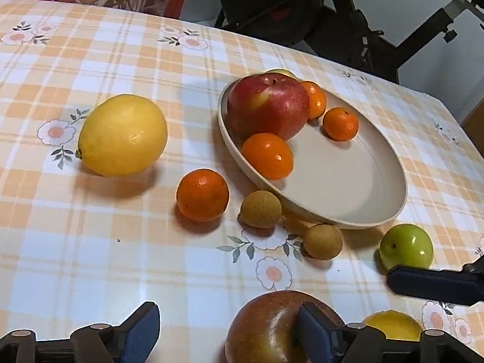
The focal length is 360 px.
Seen from the camera, does reaching the green apple @ 407,246 from its left put the hand between the dark red apple @ 263,361 and the green apple @ 407,246?
Yes
Measuring how far the big lemon @ 123,136 is from the green apple @ 407,246, with the tape's end hooked on the green apple @ 407,246, which way does the tape run across the photo: left or right?
Left
True or false: from the camera, it is false that the big lemon @ 123,136 is left of the dark red apple @ 263,361?
False
Consider two claims. First: the green apple @ 407,246 is farther from the lens than the dark red apple @ 263,361. Second: the dark red apple @ 263,361 is farther from the lens than the green apple @ 407,246. Which one is correct, the first claim or the second claim?
The first claim
If this scene were split into depth-ordered layers for compositing, would the layer for the dark red apple @ 263,361 sit below the layer for the mandarin @ 202,194?
No
Zoomed in at the bottom of this image and scrolling up, which of the dark red apple @ 263,361 or the mandarin @ 202,194 comes into view first?
The dark red apple
